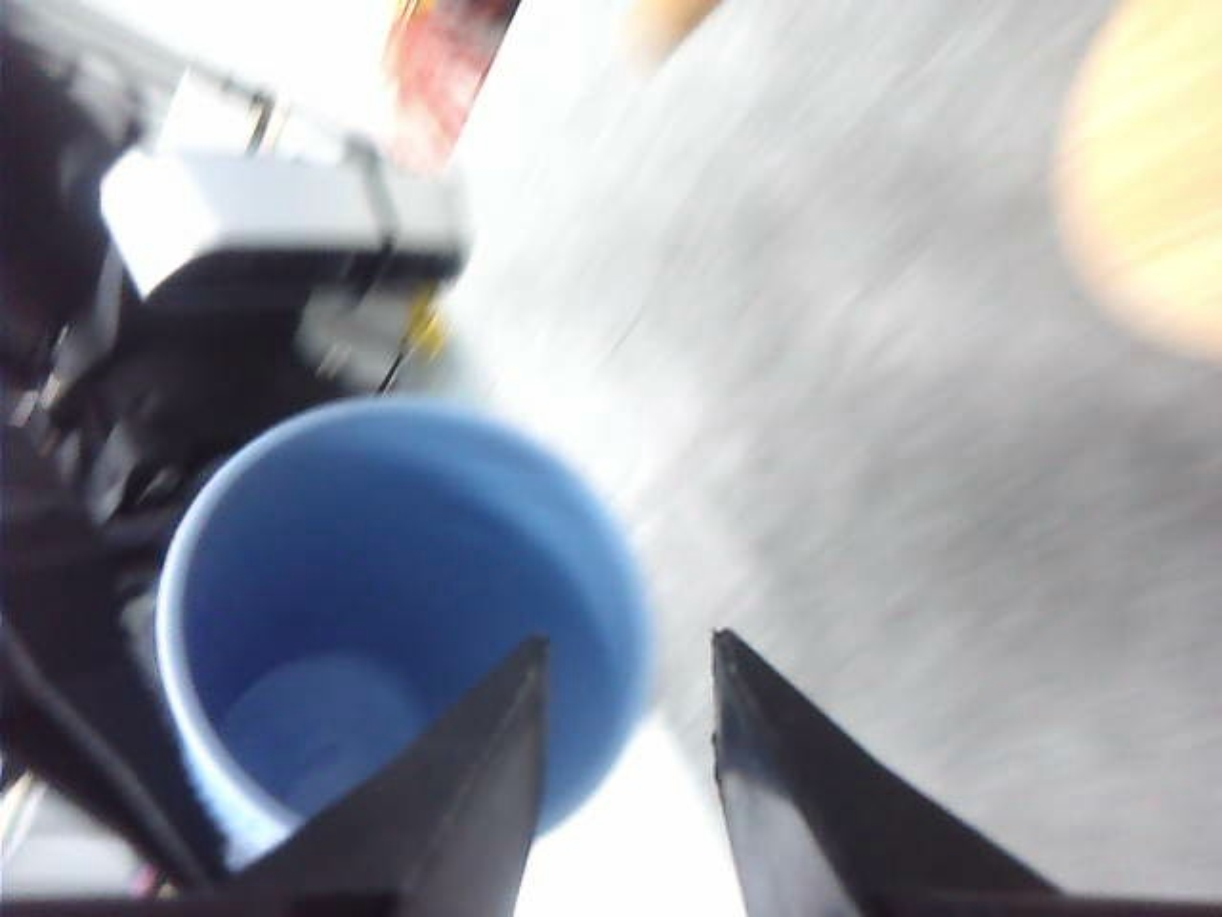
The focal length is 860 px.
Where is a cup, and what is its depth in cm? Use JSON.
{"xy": [371, 554], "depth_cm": 16.2}
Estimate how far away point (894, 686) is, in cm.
25.8
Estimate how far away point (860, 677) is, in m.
0.269
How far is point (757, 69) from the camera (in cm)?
42.2
